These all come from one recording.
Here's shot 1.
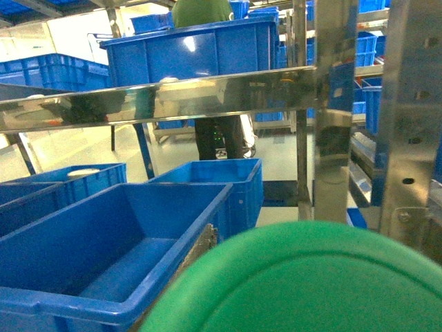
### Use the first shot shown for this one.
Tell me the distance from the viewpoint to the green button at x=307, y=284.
Around 68 millimeters

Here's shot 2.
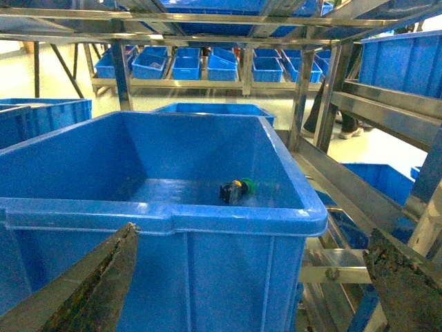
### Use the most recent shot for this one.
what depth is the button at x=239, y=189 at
Around 579 millimeters

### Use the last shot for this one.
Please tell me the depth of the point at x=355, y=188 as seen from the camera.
Around 646 millimeters

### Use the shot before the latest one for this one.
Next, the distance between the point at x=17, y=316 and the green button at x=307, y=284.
Around 394 millimeters

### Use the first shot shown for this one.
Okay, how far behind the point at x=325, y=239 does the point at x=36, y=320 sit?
Around 244 millimeters

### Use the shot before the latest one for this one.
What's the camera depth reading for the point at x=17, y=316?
Around 322 millimeters

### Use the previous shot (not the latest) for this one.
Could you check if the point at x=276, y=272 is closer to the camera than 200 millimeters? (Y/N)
Y

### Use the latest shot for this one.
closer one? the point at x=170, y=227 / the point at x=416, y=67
The point at x=170, y=227

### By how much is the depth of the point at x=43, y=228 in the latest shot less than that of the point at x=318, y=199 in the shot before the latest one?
145 millimeters

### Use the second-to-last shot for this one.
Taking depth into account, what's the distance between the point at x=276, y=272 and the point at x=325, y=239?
Around 16 millimeters

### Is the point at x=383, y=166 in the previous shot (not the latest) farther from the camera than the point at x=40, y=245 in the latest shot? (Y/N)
Y

